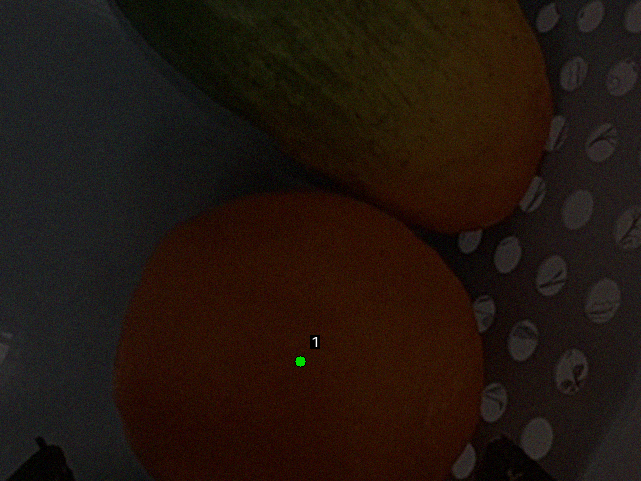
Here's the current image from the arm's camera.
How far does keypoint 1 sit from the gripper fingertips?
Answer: Approx. 21mm
